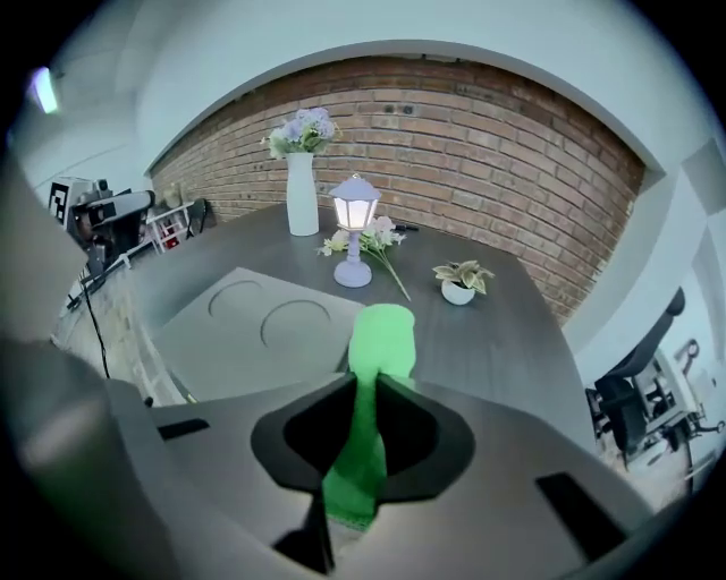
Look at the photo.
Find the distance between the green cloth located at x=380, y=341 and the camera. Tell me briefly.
Somewhere near 4.3 in.
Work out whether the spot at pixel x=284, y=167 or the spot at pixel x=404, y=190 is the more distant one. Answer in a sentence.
That's the spot at pixel x=284, y=167.
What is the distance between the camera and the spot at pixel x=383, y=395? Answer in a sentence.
That's 3.6 in.
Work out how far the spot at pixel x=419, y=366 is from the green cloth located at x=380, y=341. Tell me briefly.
Close to 5.1 in.
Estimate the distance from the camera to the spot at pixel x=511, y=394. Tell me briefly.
Roughly 6.7 in from the viewpoint.
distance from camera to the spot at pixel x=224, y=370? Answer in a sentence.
It's about 5.1 in away.
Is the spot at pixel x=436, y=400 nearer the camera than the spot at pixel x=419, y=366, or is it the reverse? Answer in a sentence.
That would be the spot at pixel x=436, y=400.
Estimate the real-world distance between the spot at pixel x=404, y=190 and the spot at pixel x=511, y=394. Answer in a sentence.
The distance is about 27.8 in.
